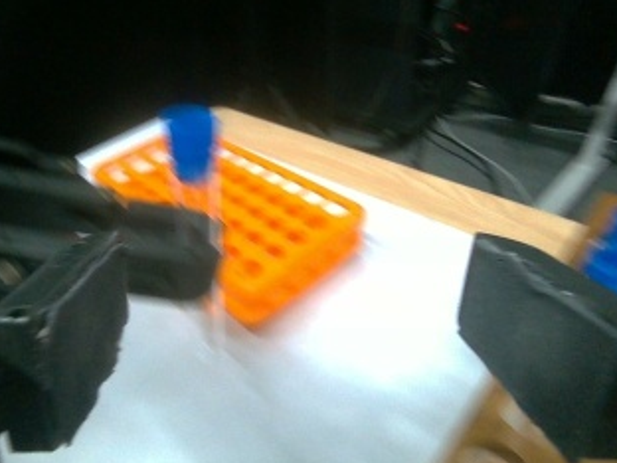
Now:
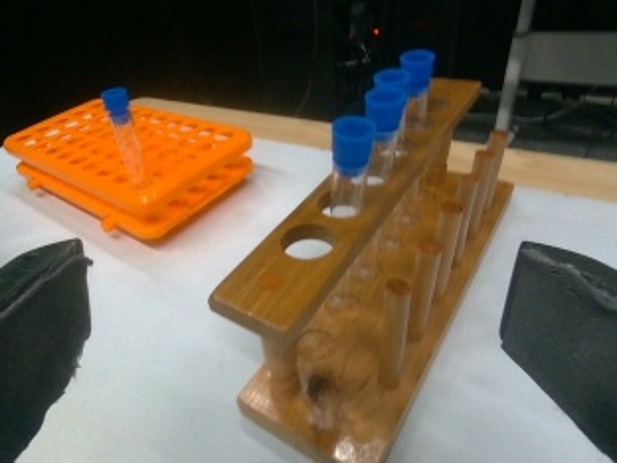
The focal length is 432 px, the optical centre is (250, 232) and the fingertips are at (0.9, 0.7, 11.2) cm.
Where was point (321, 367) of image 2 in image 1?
out of view
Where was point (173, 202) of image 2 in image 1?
[283, 287]
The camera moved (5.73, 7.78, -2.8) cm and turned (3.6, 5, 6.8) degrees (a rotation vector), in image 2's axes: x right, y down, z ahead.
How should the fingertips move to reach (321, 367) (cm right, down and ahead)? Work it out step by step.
Same point in image 1: out of view, so can't triangulate
Depth by eye ≈ 20.8 cm
Right of the camera = (x − centre x) × depth ÷ focal length = (321 − 250) × 20.8 ÷ 432 = 3.4 cm
Down from the camera = (y − centre y) × depth ÷ focal length = (367 − 232) × 20.8 ÷ 432 = 6.5 cm
From the fingertips = (right, down, depth) − fingertips = (3.4, 6.5, 20.8) − (0.9, 0.7, 11.2) = (2.5, 5.8, 9.6) cm
Between the fingers? no
